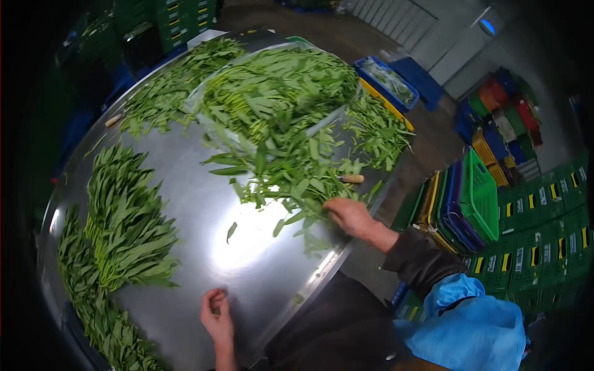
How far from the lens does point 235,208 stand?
49.5cm

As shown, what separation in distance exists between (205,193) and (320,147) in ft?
1.306

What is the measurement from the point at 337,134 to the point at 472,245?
4.139 feet

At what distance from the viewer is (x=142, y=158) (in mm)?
444

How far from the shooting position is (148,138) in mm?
468

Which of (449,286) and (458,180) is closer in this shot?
(449,286)

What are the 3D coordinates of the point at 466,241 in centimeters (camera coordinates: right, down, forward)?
(107.2, 38.1, 97.1)

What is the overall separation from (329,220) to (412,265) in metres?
0.294

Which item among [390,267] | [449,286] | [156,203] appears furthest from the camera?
[156,203]

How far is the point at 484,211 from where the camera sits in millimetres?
1176

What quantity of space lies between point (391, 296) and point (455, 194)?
1.062 metres

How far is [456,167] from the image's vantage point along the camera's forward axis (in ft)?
3.978

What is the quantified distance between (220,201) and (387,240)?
447 millimetres

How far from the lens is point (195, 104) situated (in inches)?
20.96

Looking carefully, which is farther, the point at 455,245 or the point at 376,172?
the point at 455,245

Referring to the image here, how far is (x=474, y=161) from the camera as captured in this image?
120.7 cm

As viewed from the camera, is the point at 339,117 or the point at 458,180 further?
the point at 458,180

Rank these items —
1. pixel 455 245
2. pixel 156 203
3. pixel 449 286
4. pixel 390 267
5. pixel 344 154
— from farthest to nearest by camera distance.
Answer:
pixel 455 245
pixel 344 154
pixel 156 203
pixel 390 267
pixel 449 286

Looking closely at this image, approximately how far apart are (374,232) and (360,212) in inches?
2.28

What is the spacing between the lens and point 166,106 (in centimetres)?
50.4

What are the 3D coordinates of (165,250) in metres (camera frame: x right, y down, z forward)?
(-0.404, 0.172, 0.384)

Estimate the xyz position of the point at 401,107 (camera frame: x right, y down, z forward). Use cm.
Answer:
(75.1, -67.6, 139.1)

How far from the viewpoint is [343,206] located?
0.451m
